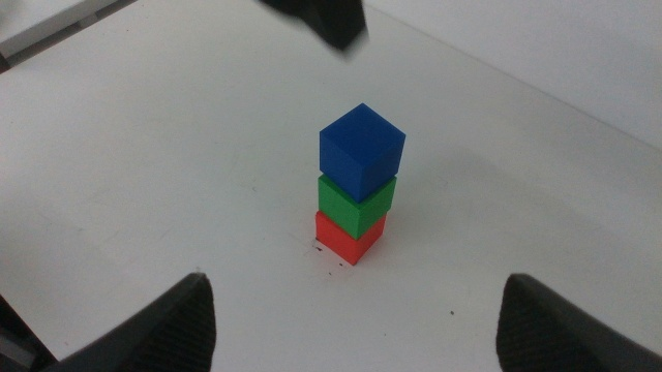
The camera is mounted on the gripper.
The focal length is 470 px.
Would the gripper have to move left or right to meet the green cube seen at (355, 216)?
Hmm, right.
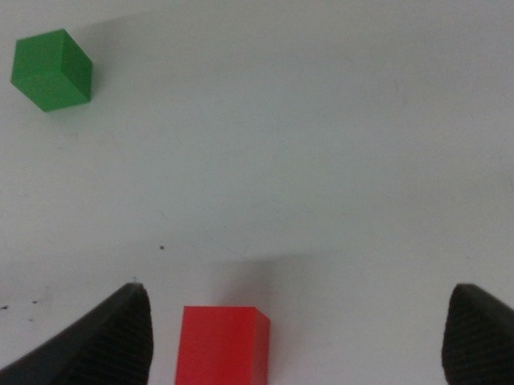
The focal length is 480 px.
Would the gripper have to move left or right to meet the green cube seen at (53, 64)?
Hmm, left.
